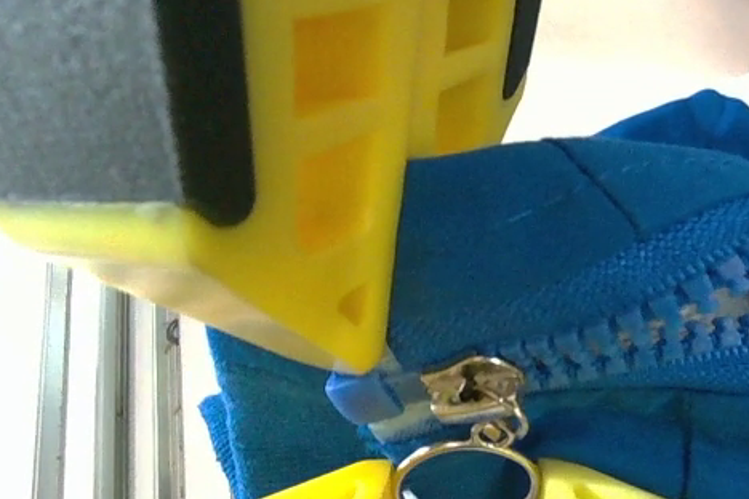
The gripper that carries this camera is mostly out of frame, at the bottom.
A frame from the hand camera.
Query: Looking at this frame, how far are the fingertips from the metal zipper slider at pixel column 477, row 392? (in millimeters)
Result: 25
